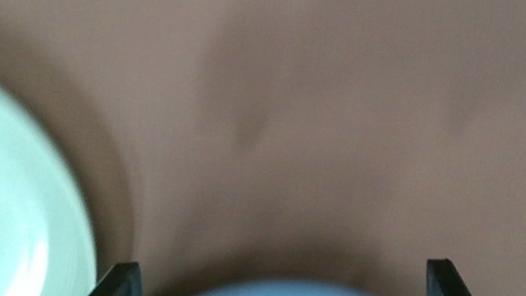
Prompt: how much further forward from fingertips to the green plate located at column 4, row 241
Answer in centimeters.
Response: The green plate located at column 4, row 241 lies ahead of the gripper tips, along the gripper axis, by 6.1cm.

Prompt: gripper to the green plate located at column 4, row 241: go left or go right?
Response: From the hand's current position, the green plate located at column 4, row 241 is to the left.

